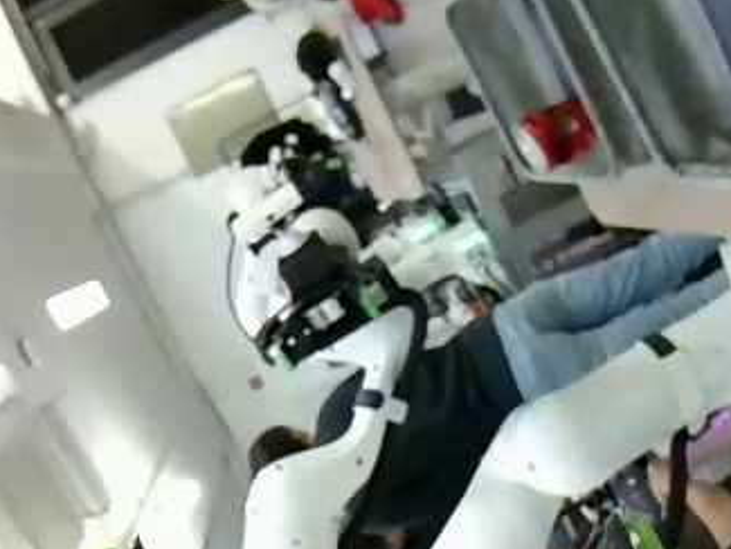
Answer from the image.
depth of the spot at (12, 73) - 5453 mm
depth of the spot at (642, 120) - 596 mm
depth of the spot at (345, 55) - 2320 mm
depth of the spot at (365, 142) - 2829 mm
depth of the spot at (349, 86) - 2466 mm
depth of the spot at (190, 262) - 6121 mm
